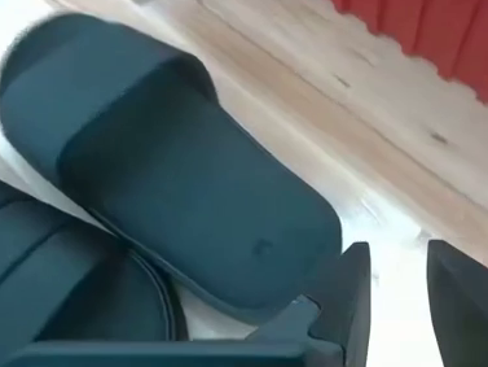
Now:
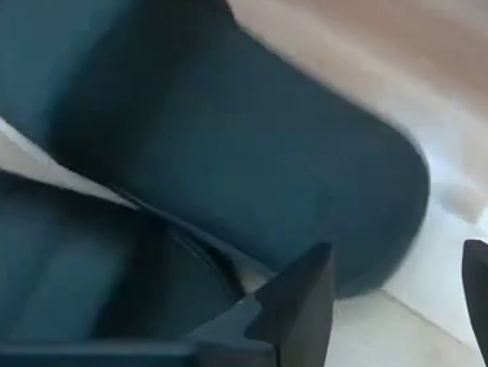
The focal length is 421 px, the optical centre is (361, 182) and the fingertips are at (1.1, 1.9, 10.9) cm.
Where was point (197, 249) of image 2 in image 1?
[150, 270]
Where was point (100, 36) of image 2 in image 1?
[114, 99]
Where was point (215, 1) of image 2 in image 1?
[207, 89]
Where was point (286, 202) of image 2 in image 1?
[226, 243]
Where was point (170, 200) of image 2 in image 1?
[140, 229]
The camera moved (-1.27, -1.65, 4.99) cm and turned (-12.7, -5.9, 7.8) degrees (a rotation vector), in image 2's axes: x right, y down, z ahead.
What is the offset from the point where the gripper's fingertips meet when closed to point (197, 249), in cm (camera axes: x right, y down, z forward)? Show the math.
Same point in image 1: (150, 270)
Lens distortion: small
Without the rotation = (150, 270) rotated by (12.7, 5.9, -7.8) degrees = (213, 197)
Parallax in y = 197 - 249 = -52 px
Pixels from centre = 197 - 182 = 15 px
Depth = (focal length × move down - pixels from centre × move ahead) / parallax = (421 × (-1.65) - 15 × 4.99) / (-52) = (-694.65 - 74.85) / (-52) = -769.5 / (-52) = 14.8 cm
Right of the camera = (x - centre x) × depth / focal length = (197 - 361) × 14.8 / 421 = -5.8 cm
Down from the camera = (y - centre y) × depth / focal length = (249 - 182) × 14.8 / 421 = 2.4 cm
From the fingertips = (right, down, depth) - fingertips = (-5.8, 2.4, 14.8) - (1.1, 1.9, 10.9) = (-6.9, 0.5, 3.9) cm
Would closing now pinch that exact spot? no
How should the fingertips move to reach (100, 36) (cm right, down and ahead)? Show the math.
Same point in image 1: (114, 99)
Lens distortion: small
Without the rotation = (114, 99) rotated by (12.7, 5.9, -7.8) degrees = (141, 37)
Parallax in x = 141 - 100 = 41 px
Pixels from centre = 141 - 361 = -220 px
Depth = (focal length × move right - pixels from centre × move ahead) / parallax = (421 × (-1.27) - (-220) × 4.99) / 41 = (-534.67 - (-1097.8)) / 41 = 563.13 / 41 = 13.7 cm
Right of the camera = (x - centre x) × depth / focal length = (100 - 361) × 13.7 / 421 = -8.5 cm
Down from the camera = (y - centre y) × depth / focal length = (36 - 182) × 13.7 / 421 = -4.8 cm
From the fingertips = (right, down, depth) - fingertips = (-8.5, -4.8, 13.7) - (1.1, 1.9, 10.9) = (-9.6, -6.7, 2.8) cm
Would closing now pinch that exact spot? no
